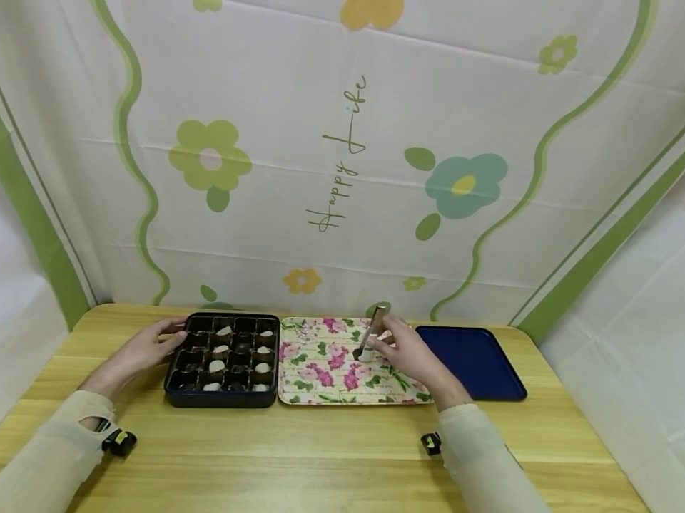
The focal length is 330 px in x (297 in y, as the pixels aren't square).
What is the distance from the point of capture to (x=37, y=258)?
495 millimetres

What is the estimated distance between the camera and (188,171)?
513mm

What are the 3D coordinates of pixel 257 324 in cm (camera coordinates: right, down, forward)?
(-17.5, 15.5, 66.3)

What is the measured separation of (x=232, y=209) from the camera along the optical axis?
568 mm

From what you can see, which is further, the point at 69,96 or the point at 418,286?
the point at 418,286

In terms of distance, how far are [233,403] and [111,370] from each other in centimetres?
19.9

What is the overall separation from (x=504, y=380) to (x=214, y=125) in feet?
2.439

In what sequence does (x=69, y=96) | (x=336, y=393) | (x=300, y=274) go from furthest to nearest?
(x=300, y=274), (x=336, y=393), (x=69, y=96)

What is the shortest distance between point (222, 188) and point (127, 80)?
0.656ft

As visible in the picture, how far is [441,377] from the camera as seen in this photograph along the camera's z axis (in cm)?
51.7

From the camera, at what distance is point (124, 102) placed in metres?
0.437

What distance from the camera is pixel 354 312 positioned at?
0.763 meters

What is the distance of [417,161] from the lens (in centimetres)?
53.6

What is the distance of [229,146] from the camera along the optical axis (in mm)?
490

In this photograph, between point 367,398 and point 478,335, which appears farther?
point 478,335

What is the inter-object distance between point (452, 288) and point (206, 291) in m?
0.534

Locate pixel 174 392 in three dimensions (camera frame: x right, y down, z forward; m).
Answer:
(-0.274, 0.247, 0.519)

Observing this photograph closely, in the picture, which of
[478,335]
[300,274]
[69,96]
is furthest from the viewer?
[478,335]

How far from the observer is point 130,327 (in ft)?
2.122

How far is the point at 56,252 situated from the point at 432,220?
0.672 meters

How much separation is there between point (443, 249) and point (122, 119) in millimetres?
591

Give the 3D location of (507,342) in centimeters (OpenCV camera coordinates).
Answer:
(37.0, 21.6, 78.3)

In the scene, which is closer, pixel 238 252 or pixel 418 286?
pixel 238 252
